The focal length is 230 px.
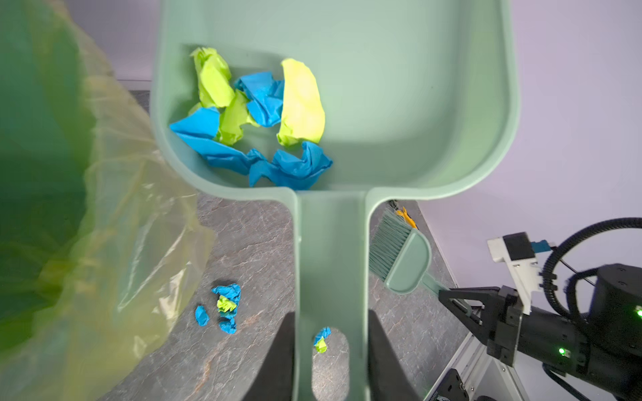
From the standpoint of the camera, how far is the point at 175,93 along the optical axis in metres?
0.10

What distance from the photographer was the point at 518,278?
0.29 meters

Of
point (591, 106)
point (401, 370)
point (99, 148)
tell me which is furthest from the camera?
point (591, 106)

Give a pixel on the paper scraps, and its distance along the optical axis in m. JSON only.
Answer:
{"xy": [264, 114], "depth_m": 0.122}

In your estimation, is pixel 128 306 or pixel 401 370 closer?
pixel 401 370

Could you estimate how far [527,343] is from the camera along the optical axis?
0.27m

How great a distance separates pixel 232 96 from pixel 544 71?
2.076ft

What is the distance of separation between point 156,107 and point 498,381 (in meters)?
0.86

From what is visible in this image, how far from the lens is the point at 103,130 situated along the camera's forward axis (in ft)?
0.42

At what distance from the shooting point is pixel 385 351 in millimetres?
66

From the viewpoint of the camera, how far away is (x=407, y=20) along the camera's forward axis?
0.390 feet

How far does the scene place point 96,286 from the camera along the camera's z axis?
109 mm

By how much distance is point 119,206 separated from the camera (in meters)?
0.12

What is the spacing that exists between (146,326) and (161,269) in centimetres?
3.3

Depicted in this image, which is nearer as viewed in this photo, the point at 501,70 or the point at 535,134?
the point at 501,70

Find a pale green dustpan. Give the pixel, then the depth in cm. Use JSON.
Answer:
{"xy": [417, 104], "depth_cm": 12.2}

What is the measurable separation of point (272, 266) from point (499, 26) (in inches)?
15.66

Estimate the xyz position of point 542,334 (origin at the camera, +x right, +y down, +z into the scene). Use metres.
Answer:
(0.258, 0.147, 0.260)

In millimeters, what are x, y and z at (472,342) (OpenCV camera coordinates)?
(397, 347, 587)
